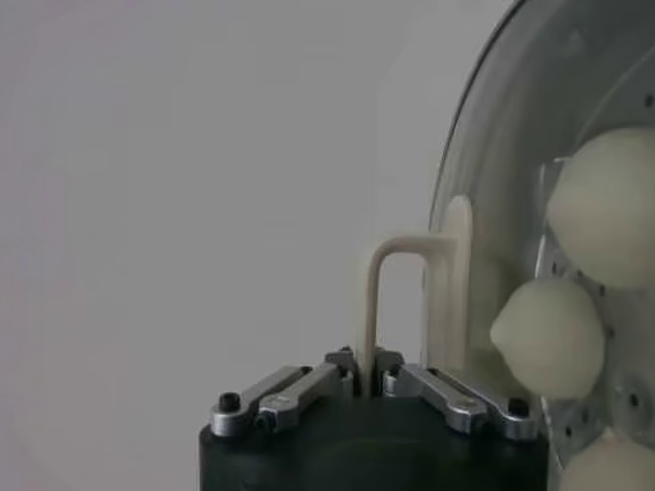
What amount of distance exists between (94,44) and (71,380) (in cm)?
38.9

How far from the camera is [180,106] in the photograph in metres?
0.510

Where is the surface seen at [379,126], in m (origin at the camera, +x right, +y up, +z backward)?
(0.060, 0.138, -0.505)

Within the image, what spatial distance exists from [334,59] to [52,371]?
489 mm

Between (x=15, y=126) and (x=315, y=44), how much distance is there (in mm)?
358

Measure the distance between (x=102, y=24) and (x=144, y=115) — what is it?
0.112 m

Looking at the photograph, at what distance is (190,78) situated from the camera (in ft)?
1.668

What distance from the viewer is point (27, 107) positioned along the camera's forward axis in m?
0.514

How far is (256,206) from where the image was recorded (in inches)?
20.12

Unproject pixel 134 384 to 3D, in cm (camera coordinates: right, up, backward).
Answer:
(-22.6, -16.3, -51.9)

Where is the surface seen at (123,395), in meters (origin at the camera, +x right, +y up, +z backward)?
(-0.238, -0.175, -0.519)

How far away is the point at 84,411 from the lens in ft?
1.709

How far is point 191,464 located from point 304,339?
0.201 m

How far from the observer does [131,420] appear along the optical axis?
0.519 m

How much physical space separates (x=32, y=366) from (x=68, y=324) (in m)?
0.065

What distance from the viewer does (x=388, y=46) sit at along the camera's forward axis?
1.648ft

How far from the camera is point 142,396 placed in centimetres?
51.9

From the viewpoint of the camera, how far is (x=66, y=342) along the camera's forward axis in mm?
520
